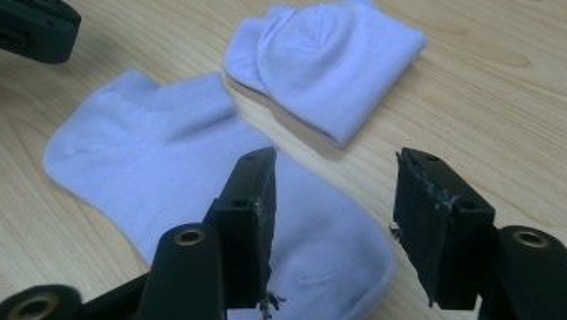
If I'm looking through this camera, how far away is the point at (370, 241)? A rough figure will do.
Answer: Its depth is about 153 mm.
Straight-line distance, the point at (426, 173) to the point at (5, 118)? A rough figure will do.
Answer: The distance is about 227 mm.
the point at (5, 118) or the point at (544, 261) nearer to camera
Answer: The point at (544, 261), I think.
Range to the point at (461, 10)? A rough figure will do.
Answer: 239 mm or so.
